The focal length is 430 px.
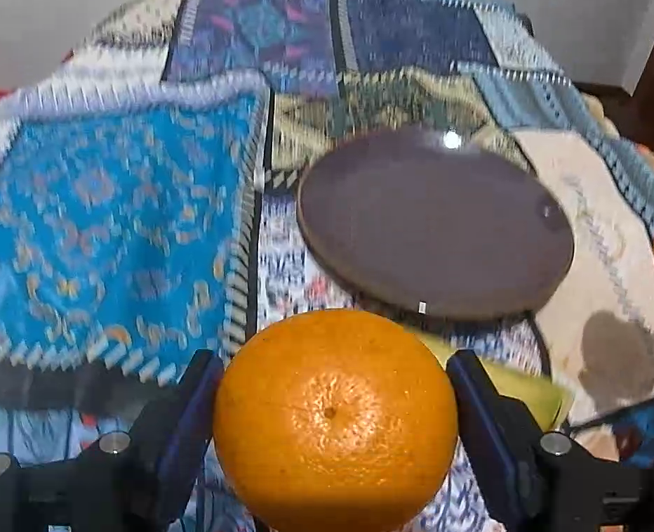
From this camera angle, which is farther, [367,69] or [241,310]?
[367,69]

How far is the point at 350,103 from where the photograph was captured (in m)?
0.41

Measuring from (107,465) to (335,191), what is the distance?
9.94 inches

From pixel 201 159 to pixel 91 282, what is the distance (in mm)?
142

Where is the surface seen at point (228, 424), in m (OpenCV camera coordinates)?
(-0.023, 0.037, 0.094)

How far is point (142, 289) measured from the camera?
0.23 meters

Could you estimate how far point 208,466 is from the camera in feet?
0.59

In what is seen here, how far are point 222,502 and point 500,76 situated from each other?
1.746 feet

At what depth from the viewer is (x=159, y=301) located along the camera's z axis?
23.6 centimetres

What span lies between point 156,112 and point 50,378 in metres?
0.25

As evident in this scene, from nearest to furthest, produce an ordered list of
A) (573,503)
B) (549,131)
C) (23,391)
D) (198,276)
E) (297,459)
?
(573,503)
(297,459)
(23,391)
(198,276)
(549,131)

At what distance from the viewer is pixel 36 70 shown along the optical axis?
1.04 metres

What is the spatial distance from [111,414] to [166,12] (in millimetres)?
451

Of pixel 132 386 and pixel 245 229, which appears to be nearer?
pixel 132 386

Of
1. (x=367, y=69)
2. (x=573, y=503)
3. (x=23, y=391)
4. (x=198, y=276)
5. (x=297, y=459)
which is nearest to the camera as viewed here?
(x=573, y=503)

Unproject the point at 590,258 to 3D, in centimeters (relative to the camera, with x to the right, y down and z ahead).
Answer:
(20.2, -0.4, 28.7)

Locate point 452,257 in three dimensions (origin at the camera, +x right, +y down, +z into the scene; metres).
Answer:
(0.081, -0.005, 0.273)

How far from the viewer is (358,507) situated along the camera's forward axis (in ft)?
0.27

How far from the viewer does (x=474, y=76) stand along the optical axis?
1.509ft

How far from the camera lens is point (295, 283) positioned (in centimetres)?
25.1

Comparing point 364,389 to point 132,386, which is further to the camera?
point 132,386

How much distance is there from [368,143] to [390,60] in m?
0.19

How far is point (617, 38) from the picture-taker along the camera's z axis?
1.51 metres
